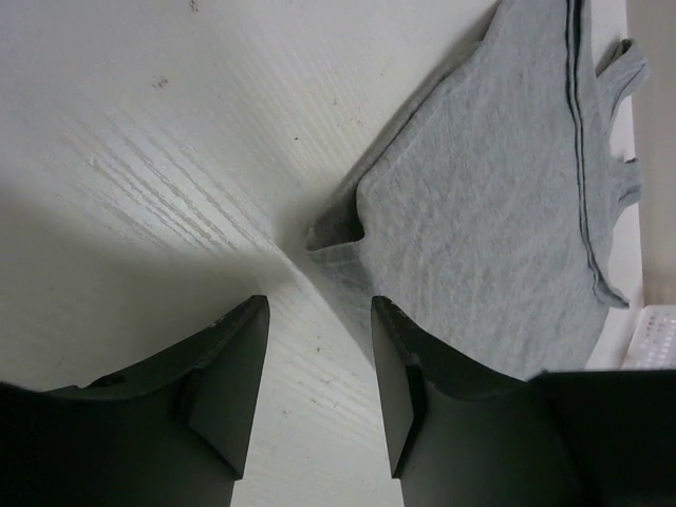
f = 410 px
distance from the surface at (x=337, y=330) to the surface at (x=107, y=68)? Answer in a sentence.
Measured point to point, the surface at (x=337, y=330) and the surface at (x=107, y=68) are 12.9 cm apart.

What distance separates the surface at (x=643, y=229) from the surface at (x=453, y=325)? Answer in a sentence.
Measured point to point, the surface at (x=643, y=229) and the surface at (x=453, y=325) are 50.2 cm apart.

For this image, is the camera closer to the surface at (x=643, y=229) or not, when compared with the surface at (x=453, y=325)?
no

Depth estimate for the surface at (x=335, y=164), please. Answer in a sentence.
The distance from the camera to the surface at (x=335, y=164) comes out to 16.6 cm.

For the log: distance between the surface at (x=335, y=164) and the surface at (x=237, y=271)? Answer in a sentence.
In the real scene, the surface at (x=335, y=164) and the surface at (x=237, y=271) are separated by 5.9 cm, point to point.

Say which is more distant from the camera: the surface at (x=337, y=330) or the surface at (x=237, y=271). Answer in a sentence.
Given the surface at (x=337, y=330) and the surface at (x=237, y=271), the farther one from the lens is the surface at (x=337, y=330).

